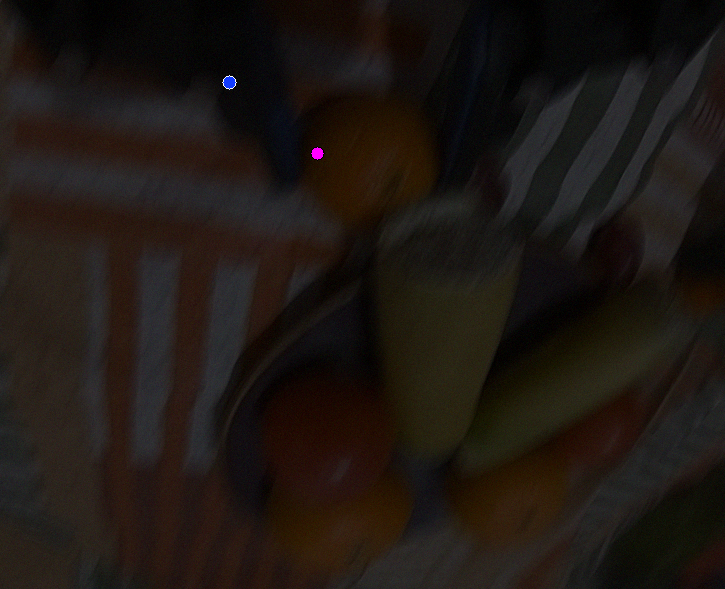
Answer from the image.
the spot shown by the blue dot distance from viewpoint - 0.075 meters.
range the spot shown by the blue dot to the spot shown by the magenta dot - 0.034 meters.
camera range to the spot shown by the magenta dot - 0.106 meters.
